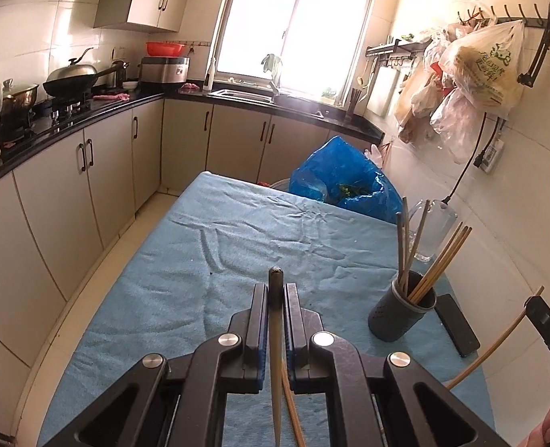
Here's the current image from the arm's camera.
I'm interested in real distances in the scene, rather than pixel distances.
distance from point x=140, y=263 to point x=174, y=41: 208 centimetres
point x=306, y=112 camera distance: 147 centimetres
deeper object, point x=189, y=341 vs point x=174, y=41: point x=174, y=41
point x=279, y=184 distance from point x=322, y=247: 51 centimetres
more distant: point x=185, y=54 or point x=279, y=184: point x=185, y=54
